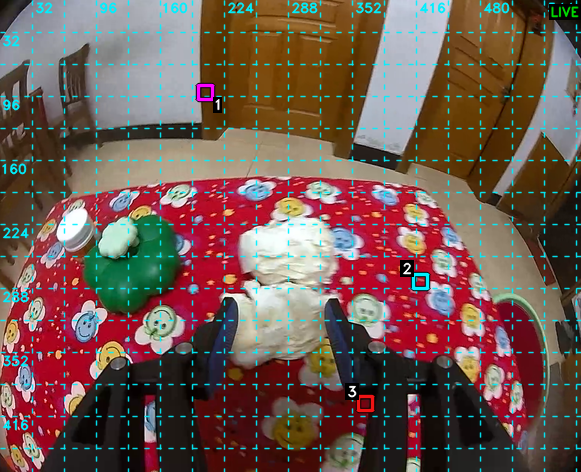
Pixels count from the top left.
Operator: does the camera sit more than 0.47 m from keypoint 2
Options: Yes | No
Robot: No
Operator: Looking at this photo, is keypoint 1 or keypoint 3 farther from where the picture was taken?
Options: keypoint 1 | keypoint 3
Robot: keypoint 1
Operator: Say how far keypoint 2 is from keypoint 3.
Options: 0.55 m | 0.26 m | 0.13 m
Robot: 0.13 m
